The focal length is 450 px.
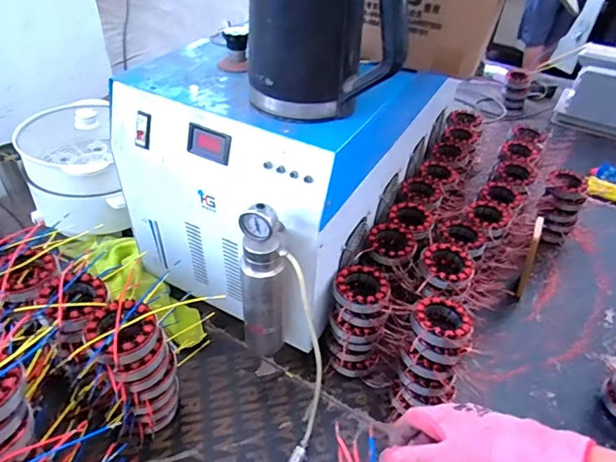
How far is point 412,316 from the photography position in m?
0.659

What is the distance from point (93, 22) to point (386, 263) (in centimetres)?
101.4

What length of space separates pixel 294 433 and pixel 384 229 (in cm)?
36.9

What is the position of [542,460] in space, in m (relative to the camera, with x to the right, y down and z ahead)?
(0.165, 0.161, 0.316)

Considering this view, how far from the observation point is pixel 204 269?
0.771 metres

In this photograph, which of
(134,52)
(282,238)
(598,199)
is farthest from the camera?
(134,52)

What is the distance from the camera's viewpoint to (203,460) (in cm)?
66.2

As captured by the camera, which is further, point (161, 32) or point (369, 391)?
point (161, 32)

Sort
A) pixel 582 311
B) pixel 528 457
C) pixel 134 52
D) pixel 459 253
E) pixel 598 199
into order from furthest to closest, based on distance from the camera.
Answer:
pixel 134 52
pixel 598 199
pixel 582 311
pixel 459 253
pixel 528 457

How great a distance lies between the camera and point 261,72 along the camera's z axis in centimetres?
56.2

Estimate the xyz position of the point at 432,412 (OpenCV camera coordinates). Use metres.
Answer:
(0.108, 0.158, 0.392)

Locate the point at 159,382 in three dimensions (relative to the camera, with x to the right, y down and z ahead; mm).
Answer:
(-207, 212, 631)

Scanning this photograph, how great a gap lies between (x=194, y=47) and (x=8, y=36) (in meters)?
0.578

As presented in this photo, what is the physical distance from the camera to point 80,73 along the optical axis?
1.198m

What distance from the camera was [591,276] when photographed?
0.983 meters

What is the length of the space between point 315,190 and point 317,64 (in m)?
0.153

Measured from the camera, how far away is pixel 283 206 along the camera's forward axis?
1.949 ft

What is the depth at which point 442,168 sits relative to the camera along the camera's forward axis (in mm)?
986

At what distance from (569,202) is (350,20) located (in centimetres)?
72.2

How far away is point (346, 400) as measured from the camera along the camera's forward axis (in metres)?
0.735

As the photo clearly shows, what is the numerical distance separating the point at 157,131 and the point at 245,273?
244 millimetres

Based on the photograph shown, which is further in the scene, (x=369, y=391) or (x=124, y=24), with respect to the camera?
(x=124, y=24)

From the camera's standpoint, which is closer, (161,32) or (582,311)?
(582,311)
